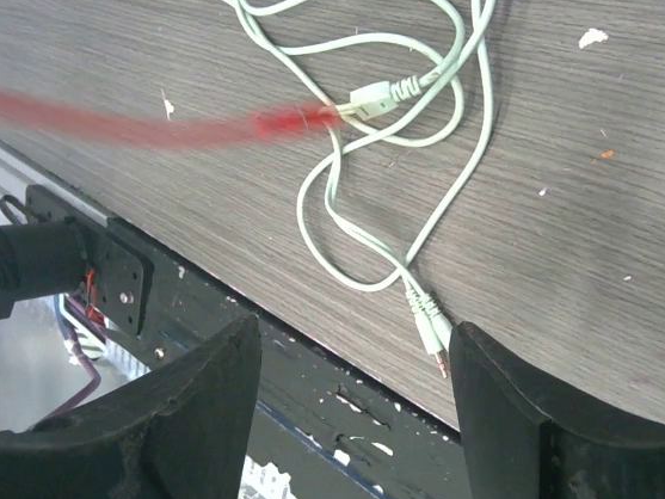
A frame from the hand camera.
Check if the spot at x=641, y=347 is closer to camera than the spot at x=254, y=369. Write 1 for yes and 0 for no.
0
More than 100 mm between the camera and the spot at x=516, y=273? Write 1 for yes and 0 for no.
1
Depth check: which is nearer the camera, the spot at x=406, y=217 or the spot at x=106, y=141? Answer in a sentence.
Checking the spot at x=406, y=217 against the spot at x=106, y=141, the one with less depth is the spot at x=406, y=217.
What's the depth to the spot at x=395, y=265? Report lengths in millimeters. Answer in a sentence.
Seen from the camera, the spot at x=395, y=265 lies at a depth of 255 mm.
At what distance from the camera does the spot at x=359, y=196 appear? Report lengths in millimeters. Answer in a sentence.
The depth of the spot at x=359, y=196 is 280 mm.
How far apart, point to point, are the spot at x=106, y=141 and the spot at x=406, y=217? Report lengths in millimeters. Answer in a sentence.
The distance of the spot at x=106, y=141 from the spot at x=406, y=217 is about 289 mm.
